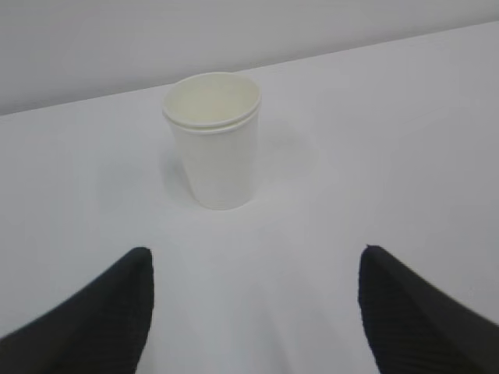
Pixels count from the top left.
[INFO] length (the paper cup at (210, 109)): 0.105 m
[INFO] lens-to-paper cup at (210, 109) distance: 0.292 m
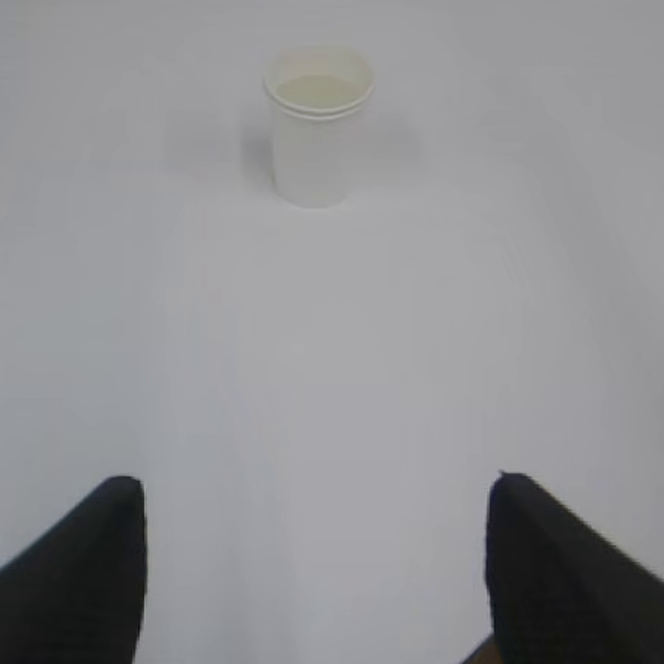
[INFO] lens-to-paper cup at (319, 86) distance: 0.498 m
